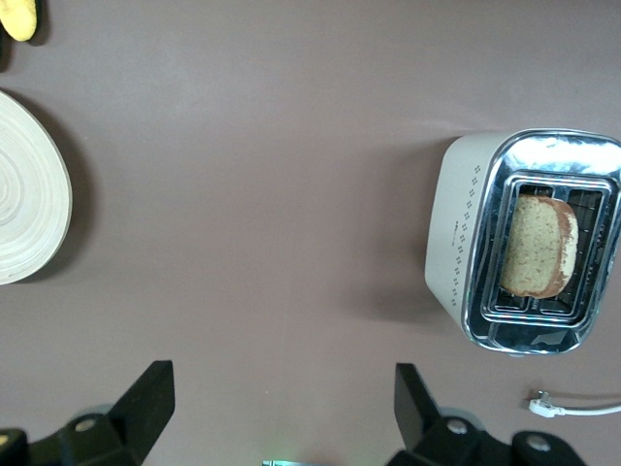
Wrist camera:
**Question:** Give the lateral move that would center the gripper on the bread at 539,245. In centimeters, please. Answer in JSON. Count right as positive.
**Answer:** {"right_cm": 24.4}

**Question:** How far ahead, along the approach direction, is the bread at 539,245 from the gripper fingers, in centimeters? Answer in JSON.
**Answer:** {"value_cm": 22.0}

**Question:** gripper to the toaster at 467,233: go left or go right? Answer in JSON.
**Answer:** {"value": "right"}

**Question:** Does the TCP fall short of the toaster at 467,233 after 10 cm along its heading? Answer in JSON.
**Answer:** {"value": true}

